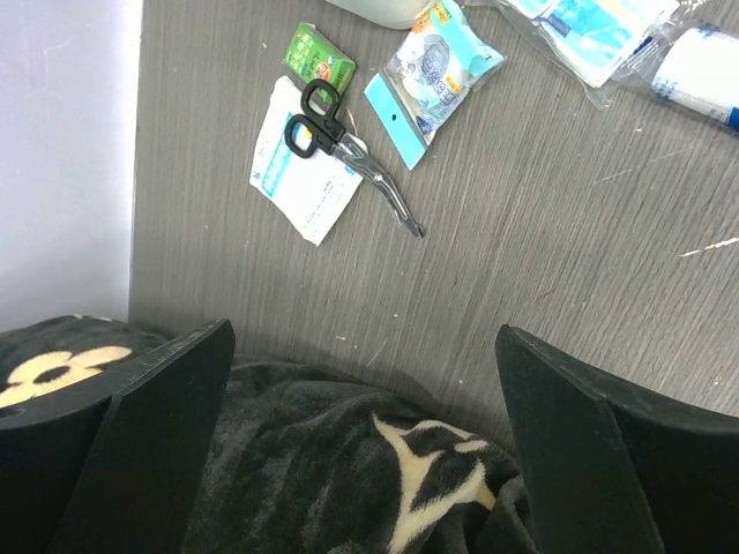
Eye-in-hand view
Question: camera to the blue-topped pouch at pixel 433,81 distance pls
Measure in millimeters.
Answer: 293 millimeters

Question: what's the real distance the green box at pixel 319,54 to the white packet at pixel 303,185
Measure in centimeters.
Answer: 10.1 centimeters

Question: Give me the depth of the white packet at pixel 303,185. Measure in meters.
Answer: 0.382 meters

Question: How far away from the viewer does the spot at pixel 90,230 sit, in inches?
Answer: 23.3 inches

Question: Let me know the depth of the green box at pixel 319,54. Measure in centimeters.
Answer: 34.5 centimeters

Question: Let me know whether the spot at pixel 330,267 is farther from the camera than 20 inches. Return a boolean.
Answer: False

